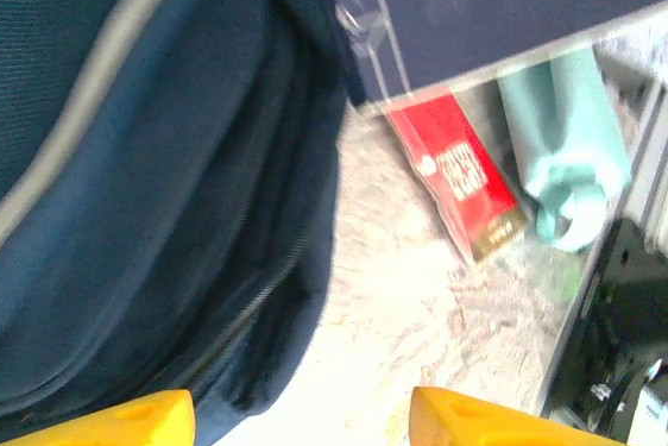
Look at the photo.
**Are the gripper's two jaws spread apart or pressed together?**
Spread apart

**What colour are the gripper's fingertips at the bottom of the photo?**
Yellow

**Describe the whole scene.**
A dark blue fabric item with a zip, which looks like a bag, fills the left side of a pale, patterned surface. At the upper right are a red box with white lettering, a pale green rolled or bundled item and part of a dark navy object, with some black items at the right edge. Two gripper fingertips show along the bottom.

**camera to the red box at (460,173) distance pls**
33.6 cm

